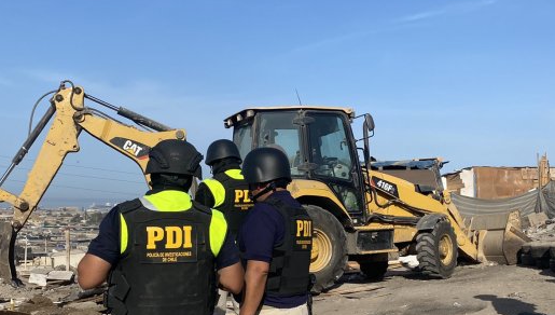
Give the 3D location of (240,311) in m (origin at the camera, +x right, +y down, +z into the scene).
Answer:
(-0.19, 0.81, 3.75)

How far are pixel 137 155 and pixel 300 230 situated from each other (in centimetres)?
735

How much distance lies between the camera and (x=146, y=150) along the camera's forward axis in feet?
36.0

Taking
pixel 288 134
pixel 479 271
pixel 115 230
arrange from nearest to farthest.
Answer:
pixel 115 230, pixel 288 134, pixel 479 271

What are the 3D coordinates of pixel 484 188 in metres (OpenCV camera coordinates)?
(9.26, 1.38, 32.18)

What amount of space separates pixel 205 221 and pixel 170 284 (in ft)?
1.10

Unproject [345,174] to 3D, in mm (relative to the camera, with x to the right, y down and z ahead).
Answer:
(1060, 265, 11239)

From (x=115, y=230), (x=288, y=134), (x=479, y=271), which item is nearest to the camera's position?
(x=115, y=230)

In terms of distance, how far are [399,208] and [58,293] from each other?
5968 mm

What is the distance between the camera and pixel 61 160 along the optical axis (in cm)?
1098

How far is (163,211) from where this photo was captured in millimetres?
3341

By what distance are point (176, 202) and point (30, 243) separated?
38972 millimetres

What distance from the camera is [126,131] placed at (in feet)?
36.1

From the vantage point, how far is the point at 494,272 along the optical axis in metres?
12.2

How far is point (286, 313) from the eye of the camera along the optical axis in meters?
3.86

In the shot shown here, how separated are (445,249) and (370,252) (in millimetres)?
1881

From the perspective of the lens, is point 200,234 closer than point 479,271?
Yes

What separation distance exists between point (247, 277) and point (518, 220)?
12.4 metres

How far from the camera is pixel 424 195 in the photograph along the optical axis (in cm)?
1292

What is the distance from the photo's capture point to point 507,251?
13589mm

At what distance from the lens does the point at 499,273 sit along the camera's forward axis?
38.9 ft

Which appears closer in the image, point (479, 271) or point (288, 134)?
point (288, 134)

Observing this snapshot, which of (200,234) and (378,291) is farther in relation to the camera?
(378,291)
